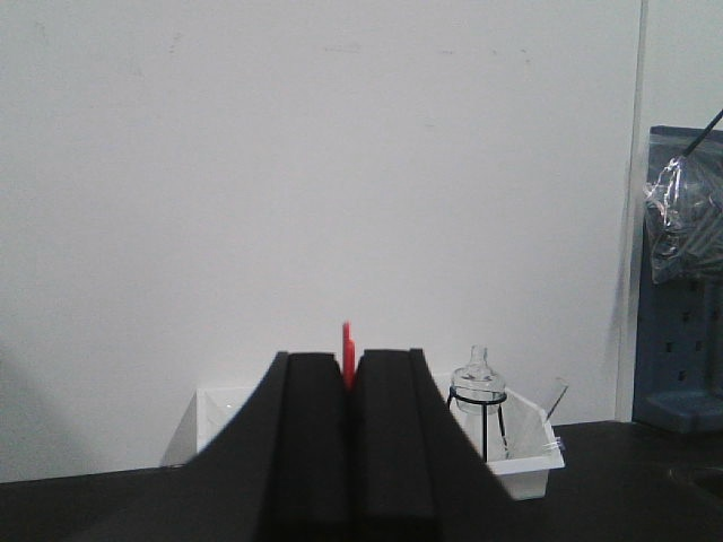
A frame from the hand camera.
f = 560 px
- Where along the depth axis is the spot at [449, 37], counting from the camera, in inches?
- 35.4 inches
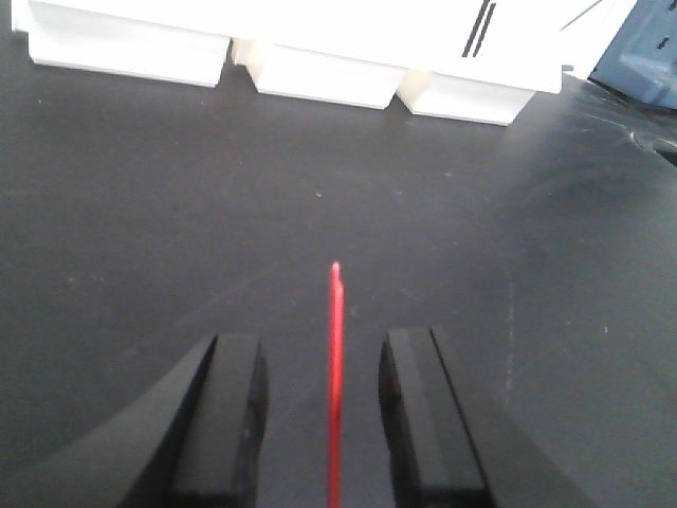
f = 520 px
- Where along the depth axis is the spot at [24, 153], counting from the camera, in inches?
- 11.2 inches
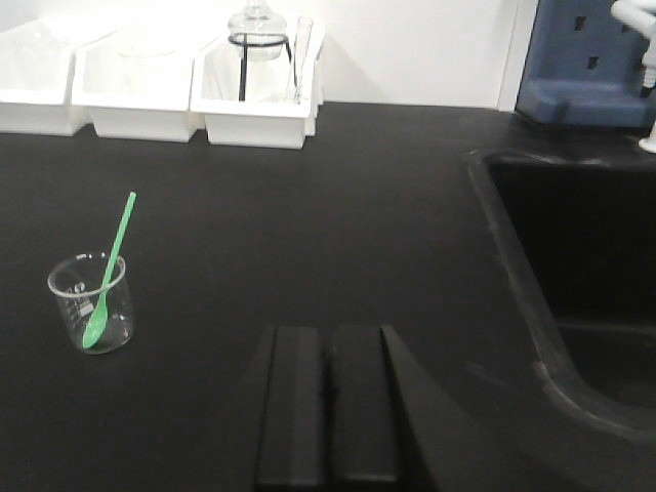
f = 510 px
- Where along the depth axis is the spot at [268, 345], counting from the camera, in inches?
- 4.2 inches
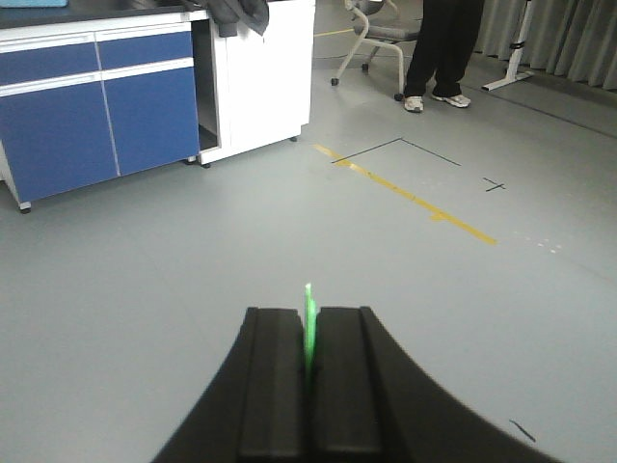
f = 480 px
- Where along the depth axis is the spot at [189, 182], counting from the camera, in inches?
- 85.9 inches
